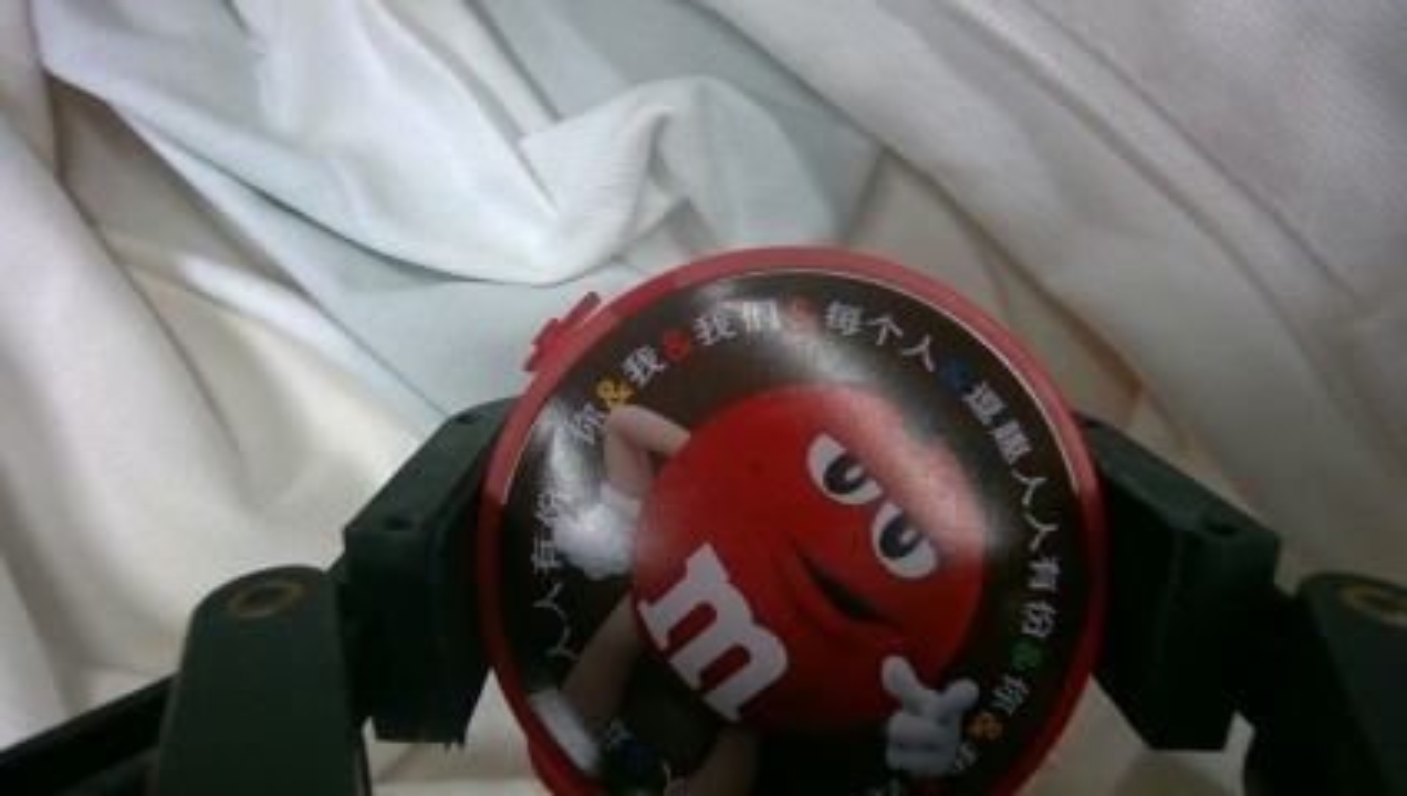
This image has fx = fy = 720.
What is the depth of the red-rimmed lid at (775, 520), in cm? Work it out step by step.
Real size ≈ 5.8 cm
Opposite edges: (482, 520), (1100, 520)
Size in the image = 1100 - 482 = 618 px
Distance = focal length × real size / size in the image = 720 × 5.8 / 618 = 6.8 cm
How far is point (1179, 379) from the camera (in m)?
0.10
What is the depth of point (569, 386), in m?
0.07
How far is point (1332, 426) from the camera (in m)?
0.09
